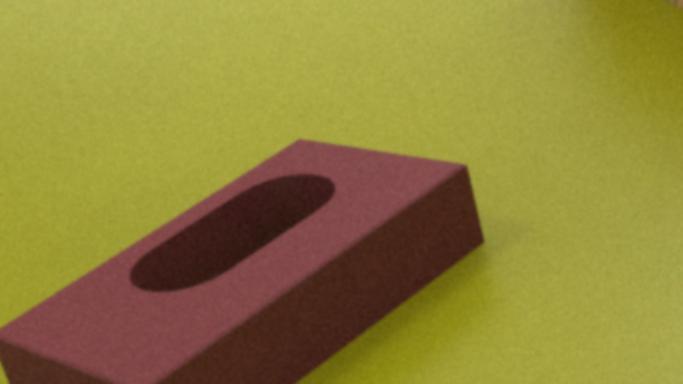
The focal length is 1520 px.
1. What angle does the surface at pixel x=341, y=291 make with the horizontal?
90 degrees
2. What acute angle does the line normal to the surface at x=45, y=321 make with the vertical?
0 degrees
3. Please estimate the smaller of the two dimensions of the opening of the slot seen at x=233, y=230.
2.4 cm
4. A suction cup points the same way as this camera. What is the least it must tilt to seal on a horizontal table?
66 degrees
